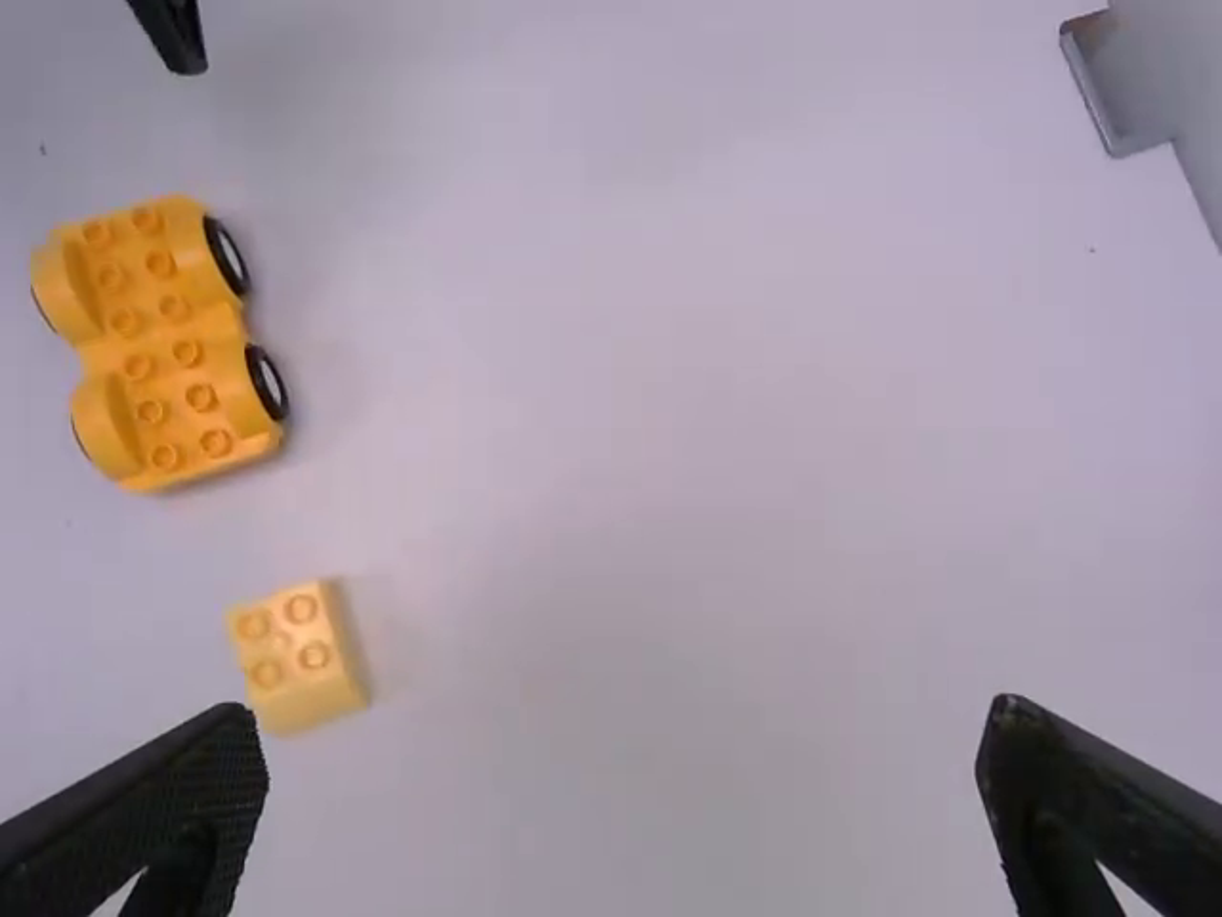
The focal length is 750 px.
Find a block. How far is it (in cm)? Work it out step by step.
Position in the image: (298, 658)
Edge pixels: (281, 591), (318, 725)
Span in pixels = sqrt((318 - 281)^2 + (725 - 591)^2) = 139 px
Actual span: about 4.7 cm
Depth = focal length * actual span / span in pixels = 750 * 4.7 / 139 = 25.4 cm
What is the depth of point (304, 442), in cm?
26.9
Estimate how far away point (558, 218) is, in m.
0.29
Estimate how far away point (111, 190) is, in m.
0.27
